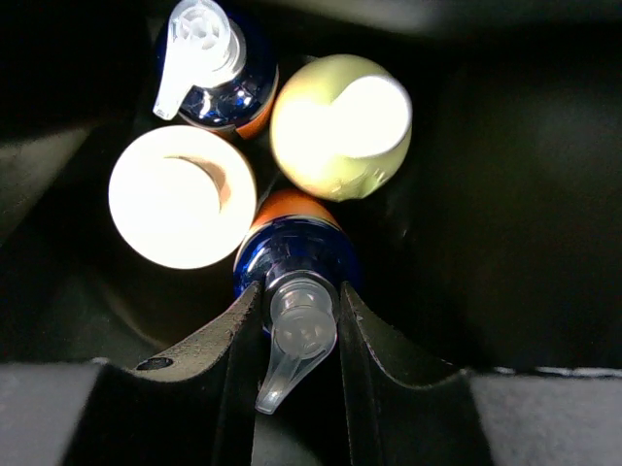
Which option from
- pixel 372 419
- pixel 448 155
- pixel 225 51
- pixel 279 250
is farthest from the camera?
pixel 448 155

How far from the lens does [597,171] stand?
0.398ft

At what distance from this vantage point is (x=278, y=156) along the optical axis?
205mm

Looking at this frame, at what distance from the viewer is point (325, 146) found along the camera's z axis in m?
0.18

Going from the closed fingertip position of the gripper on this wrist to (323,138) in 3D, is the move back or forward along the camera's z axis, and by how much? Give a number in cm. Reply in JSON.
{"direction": "forward", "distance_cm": 3.2}

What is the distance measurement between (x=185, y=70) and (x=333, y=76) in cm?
8.2

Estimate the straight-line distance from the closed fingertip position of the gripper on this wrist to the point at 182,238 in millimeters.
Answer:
68

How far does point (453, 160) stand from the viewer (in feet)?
0.63

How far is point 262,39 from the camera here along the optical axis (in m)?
0.16

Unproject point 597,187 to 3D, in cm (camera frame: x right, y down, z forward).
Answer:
(9.2, -1.6, 12.1)

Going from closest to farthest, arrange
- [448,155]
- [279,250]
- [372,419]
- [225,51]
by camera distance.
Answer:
[372,419] < [225,51] < [279,250] < [448,155]

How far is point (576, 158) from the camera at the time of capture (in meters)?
0.13

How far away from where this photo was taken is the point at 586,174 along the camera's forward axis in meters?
0.12

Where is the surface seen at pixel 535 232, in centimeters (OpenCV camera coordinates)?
(8.3, -0.1, 14.0)

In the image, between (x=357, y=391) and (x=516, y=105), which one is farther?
(x=516, y=105)

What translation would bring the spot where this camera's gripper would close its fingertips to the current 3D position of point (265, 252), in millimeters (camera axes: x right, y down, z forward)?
(-15, -13, 8)

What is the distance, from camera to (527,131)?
0.15 m

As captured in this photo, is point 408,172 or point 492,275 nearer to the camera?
point 492,275

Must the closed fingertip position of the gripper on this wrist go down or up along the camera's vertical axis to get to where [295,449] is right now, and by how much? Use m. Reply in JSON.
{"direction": "down", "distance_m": 0.071}

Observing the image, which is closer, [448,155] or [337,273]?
[337,273]

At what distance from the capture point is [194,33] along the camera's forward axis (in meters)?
0.12

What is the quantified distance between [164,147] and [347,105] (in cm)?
8.5

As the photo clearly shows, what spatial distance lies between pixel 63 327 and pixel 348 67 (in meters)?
0.18

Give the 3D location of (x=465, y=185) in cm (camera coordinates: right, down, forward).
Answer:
(7.3, -2.4, 18.1)

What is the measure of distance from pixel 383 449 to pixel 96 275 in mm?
175

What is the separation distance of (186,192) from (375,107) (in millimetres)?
89

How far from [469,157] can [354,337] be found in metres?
0.12
